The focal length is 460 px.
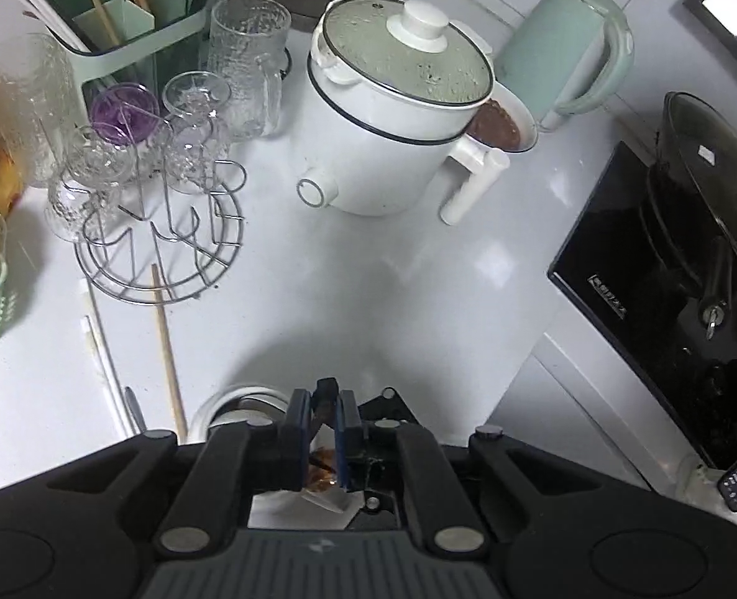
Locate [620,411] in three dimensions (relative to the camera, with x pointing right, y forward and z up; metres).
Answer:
(0.317, 0.511, -0.138)

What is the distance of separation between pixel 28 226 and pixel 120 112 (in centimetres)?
17.4

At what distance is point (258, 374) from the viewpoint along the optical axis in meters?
0.394

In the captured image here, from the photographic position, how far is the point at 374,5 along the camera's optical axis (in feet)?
1.236

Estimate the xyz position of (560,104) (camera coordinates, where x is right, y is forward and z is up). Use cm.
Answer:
(29.5, 62.0, 29.1)

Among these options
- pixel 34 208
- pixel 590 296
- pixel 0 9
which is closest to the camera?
pixel 0 9

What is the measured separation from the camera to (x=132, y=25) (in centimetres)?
34.5

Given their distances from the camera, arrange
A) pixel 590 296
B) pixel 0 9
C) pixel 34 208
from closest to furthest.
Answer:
pixel 0 9
pixel 34 208
pixel 590 296

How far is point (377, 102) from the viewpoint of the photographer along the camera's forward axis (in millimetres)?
350

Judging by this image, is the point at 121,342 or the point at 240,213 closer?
the point at 121,342

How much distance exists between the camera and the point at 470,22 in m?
0.787

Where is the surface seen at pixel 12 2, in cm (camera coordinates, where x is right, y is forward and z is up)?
(-32.6, 27.3, 28.4)

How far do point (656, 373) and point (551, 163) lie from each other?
34.4cm

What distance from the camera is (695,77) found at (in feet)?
2.105

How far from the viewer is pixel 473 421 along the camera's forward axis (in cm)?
44.1

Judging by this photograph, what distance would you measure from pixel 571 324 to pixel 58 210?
55.8cm

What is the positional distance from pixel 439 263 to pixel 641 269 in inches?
13.53

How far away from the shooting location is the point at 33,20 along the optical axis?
0.302 meters

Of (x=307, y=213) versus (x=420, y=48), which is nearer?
(x=420, y=48)

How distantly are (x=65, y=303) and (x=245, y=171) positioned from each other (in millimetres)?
234

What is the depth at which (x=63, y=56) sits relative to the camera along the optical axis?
30.5 centimetres

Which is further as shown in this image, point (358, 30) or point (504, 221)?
point (504, 221)

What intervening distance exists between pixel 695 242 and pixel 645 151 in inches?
15.59
